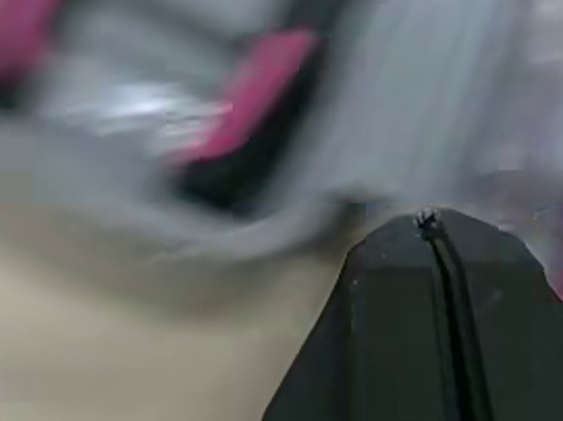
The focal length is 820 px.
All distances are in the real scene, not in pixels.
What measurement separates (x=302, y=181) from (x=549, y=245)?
40 mm

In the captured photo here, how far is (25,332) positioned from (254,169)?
0.123ft

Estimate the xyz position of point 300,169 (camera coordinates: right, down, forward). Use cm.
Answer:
(0.3, -0.6, 11.8)

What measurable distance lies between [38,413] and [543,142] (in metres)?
0.083

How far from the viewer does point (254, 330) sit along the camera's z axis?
11.9 cm

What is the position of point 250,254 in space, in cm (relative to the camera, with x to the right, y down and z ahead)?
(-0.4, 0.6, 11.1)

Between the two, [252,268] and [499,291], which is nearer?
[499,291]

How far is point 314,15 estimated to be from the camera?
12.7 cm

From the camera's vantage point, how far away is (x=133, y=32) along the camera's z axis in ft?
0.392

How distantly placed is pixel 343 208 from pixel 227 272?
19 mm

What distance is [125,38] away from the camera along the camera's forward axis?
0.390 feet

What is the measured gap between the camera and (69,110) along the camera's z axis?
11.2cm

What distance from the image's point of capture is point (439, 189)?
0.392 ft

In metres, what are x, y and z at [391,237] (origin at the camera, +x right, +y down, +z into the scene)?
(0.012, 0.003, 0.086)

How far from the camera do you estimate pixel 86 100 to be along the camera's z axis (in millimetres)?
114

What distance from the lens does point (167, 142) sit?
0.115 m

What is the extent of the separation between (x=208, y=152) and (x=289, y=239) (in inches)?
0.66

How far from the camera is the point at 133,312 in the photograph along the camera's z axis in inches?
4.58

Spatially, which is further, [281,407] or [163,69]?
[163,69]

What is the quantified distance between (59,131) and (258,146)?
0.027 metres

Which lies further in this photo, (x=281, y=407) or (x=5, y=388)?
(x=5, y=388)
